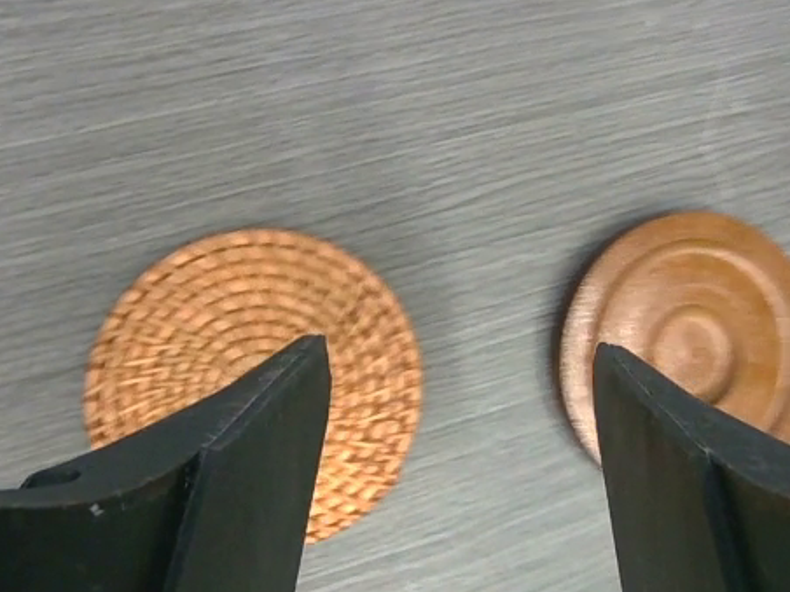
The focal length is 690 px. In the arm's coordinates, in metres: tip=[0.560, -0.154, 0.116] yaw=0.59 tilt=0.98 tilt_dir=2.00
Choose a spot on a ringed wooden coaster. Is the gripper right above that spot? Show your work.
Ringed wooden coaster: at (233, 297)
Spot straight below the gripper: (403, 343)
Offset right in the picture ≈ -0.056 m
Offset up in the picture ≈ 0.015 m
Picture right, in the arm's axes = (cos(yaw), sin(yaw)) = (cos(0.59), sin(0.59)) = (0.831, 0.556)
Picture up, in the arm's axes = (-sin(yaw), cos(yaw)) = (-0.556, 0.831)
Move = offset right × picture right + offset up × picture up = -0.056 × (0.831, 0.556) + 0.015 × (-0.556, 0.831) = (-0.055, -0.019) m
Goal = tip + move = (0.560, -0.154) + (-0.055, -0.019) = (0.505, -0.173) m
Length of the move = √((-0.055)² + (-0.019)²) = 0.058 m
Lined up (within 0.02 m)? 0.058 ≥ 0.02, so no
